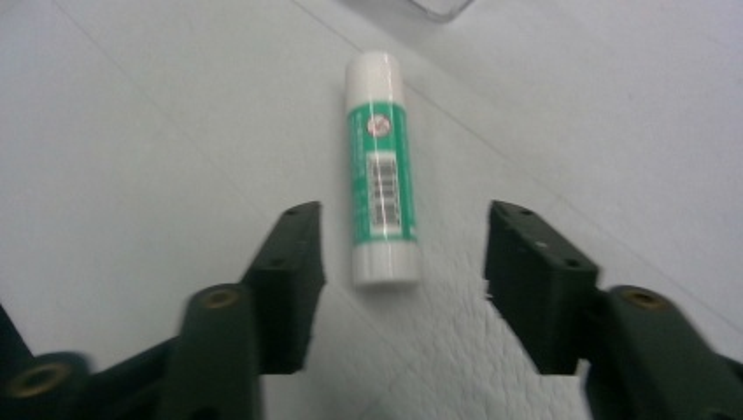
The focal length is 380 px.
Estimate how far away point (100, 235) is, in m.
0.175
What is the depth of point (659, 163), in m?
0.162
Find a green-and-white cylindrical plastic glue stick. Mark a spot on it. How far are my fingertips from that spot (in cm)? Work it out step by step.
Where the fingertips would meet: pixel (400, 231), depth ≈ 11.2 cm
Green-and-white cylindrical plastic glue stick: pixel (386, 240), depth ≈ 14.2 cm
Ahead = object depth - fingertip depth = 14.2 - 11.2 = 3.0 cm
Right of the fingertips ≈ -0.3 cm
Down from the fingertips ≈ 0.5 cm
Total distance = sqrt(ahead^2 + right^2 + down^2) = sqrt(3.0^2 + (-0.3)^2 + 0.5^2) = 3.1 cm
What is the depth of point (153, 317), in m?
0.161
